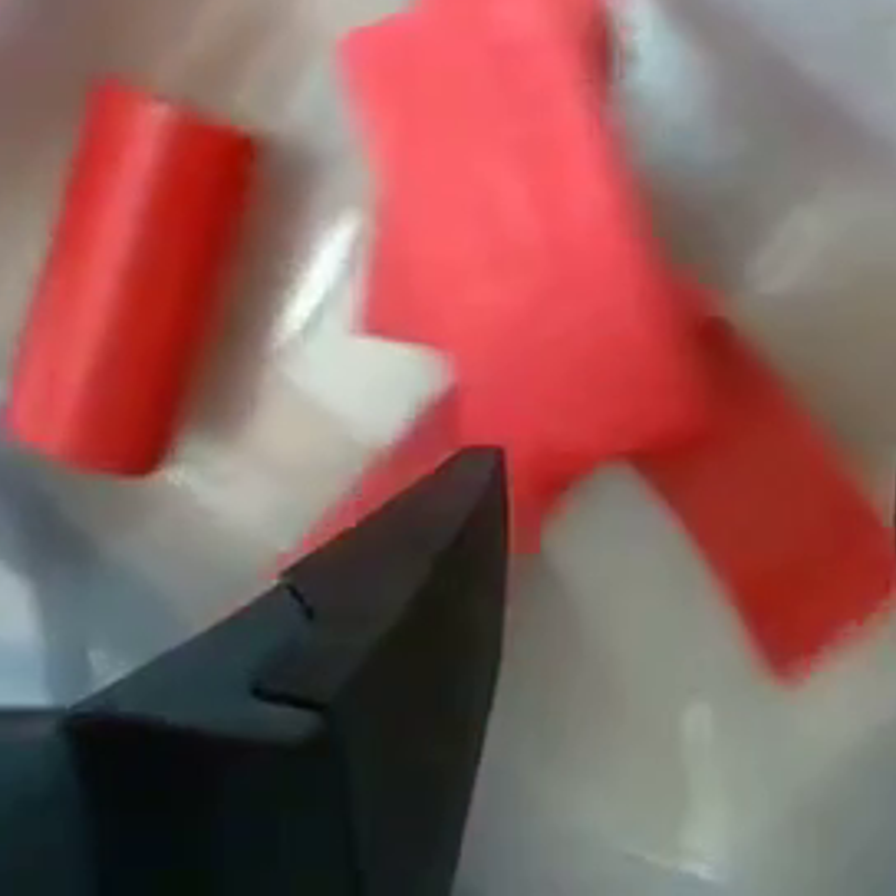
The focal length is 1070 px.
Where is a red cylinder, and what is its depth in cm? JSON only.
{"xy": [136, 321], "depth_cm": 18.9}
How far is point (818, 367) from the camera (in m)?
0.195
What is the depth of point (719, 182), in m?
0.193
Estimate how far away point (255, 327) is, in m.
0.205
